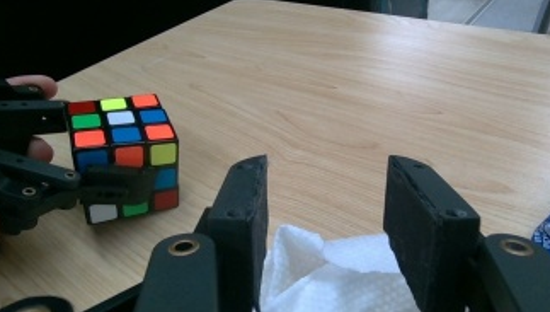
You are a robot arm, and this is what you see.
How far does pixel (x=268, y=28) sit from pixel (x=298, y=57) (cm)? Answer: I'd say 10.4 centimetres.
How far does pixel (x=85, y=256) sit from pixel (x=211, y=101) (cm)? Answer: I'd say 17.9 centimetres.
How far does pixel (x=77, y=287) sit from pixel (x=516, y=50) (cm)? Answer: I'd say 41.6 centimetres.
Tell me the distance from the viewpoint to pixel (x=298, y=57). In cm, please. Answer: The camera is 40.9 centimetres from pixel (x=298, y=57).
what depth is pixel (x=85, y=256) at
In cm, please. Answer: It's about 23.3 centimetres away.
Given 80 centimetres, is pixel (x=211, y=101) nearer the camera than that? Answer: Yes.
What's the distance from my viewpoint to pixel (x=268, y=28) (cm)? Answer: It's roughly 48.8 centimetres from the lens.
